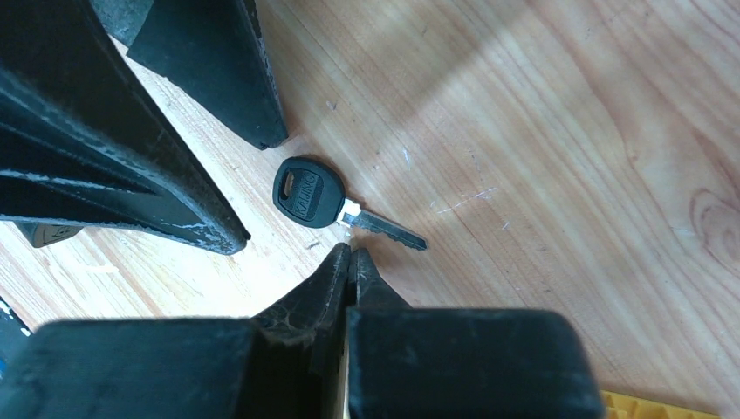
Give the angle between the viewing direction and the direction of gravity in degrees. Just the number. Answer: 27
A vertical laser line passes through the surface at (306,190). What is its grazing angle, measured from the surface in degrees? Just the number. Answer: 86
